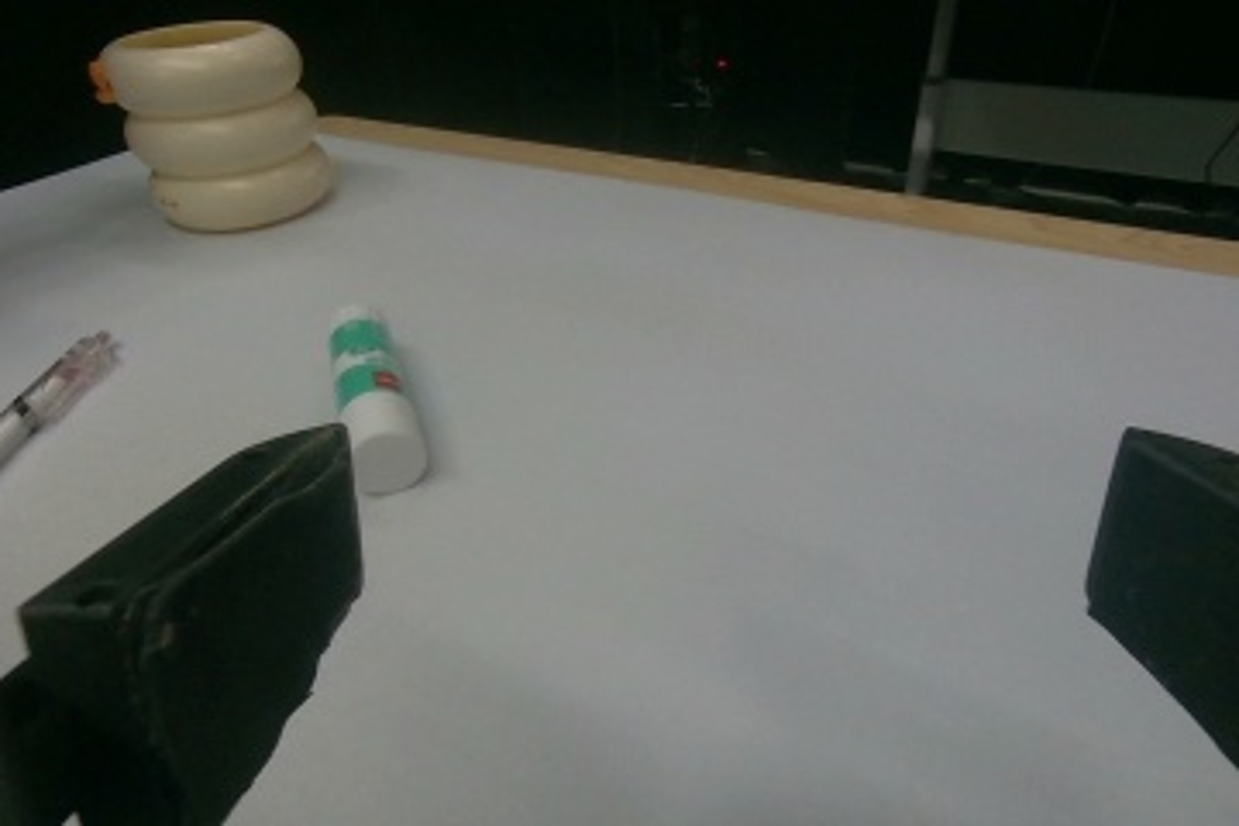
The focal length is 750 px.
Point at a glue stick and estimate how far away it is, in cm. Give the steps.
Position in the image: (376, 400)
Edge pixels: (340, 410), (407, 392)
Span in the image = sqrt((407 - 340)**2 + (410 - 392)**2) = 69 px
True span ~ 2.2 cm
Distance from the camera = focal length * true span / span in the image = 750 * 2.2 / 69 = 23.9 cm
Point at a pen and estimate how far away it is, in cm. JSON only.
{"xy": [5, 442], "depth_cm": 27.3}
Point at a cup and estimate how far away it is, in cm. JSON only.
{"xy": [218, 118], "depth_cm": 40.1}
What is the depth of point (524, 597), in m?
0.21
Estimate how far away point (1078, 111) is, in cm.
146.5
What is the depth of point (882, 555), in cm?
22.1
